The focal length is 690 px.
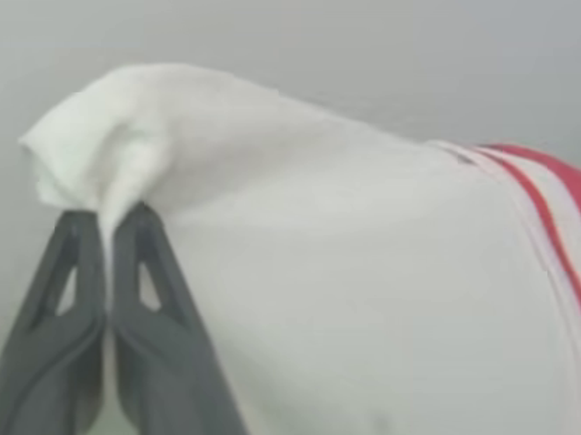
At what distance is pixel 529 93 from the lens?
0.565m

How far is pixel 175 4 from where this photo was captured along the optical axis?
429 millimetres

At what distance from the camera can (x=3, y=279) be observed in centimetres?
52.2

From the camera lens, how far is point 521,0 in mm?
510

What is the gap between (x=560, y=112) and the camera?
58.6 cm

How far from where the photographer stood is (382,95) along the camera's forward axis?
0.522 metres

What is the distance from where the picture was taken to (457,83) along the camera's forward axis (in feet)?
1.759
